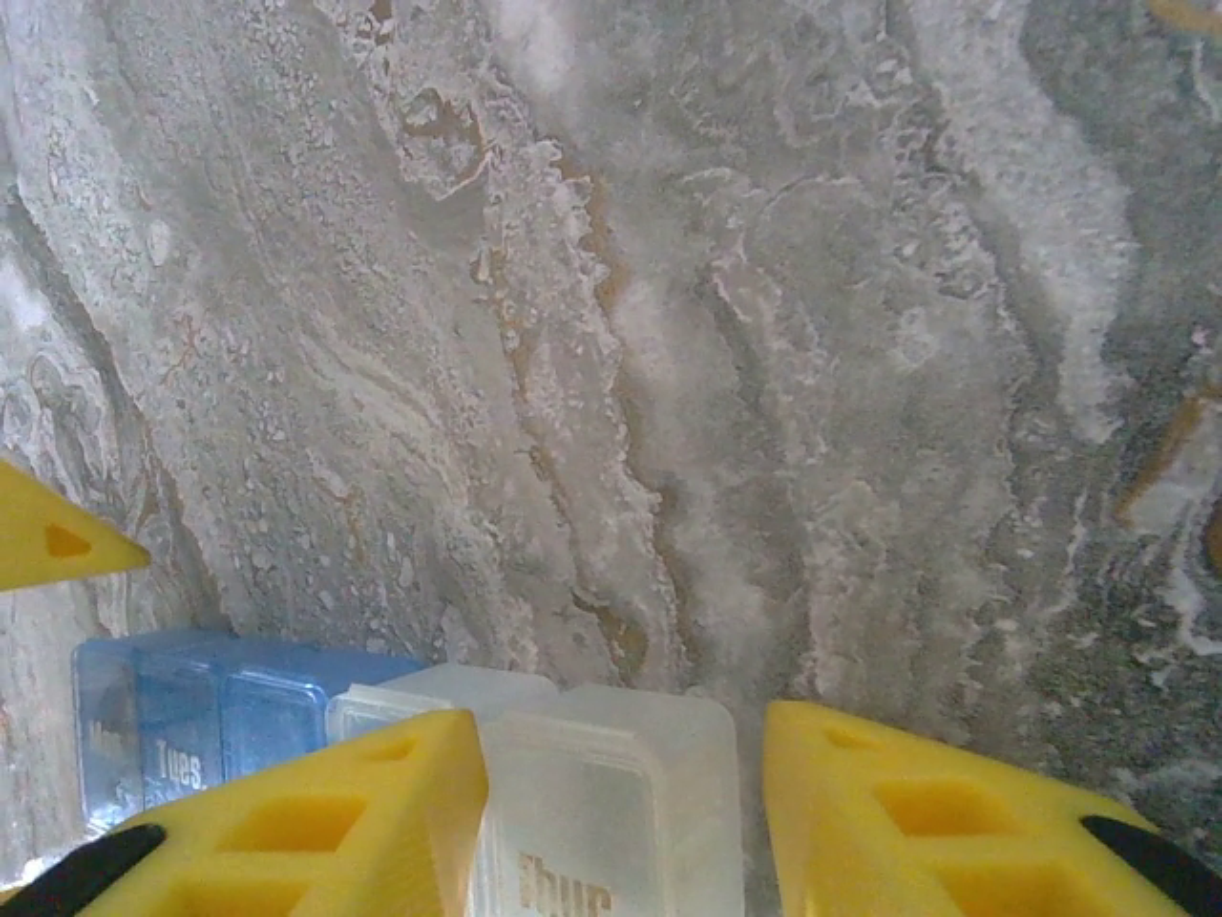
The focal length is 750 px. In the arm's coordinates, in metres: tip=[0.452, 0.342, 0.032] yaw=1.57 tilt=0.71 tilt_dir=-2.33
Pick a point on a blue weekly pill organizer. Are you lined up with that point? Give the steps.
Blue weekly pill organizer: at (184, 711)
Where the gripper would land if lowered vertically: (622, 741)
Gap right in the picture ~ -0.075 m
Gap up in the picture ~ -0.004 m
Picture right, in the arm's axes = (cos(yaw), sin(yaw)) = (cos(1.57), sin(1.57)) = (0.001, 1.000)
Picture up, in the arm's axes = (-sin(yaw), cos(yaw)) = (-1.000, 0.001)
Move = gap right * picture right + gap up * picture up = -0.075 * (0.001, 1.000) + (-0.004) * (-1.000, 0.001) = (0.004, -0.075) m
Goal = tip + move = (0.452, 0.342) + (0.004, -0.075) = (0.456, 0.267) m
Length of the move = sqrt(0.004**2 + (-0.075)**2) = 0.075 m
Lined up (within 0.02 m)? 0.075 >= 0.02, so no
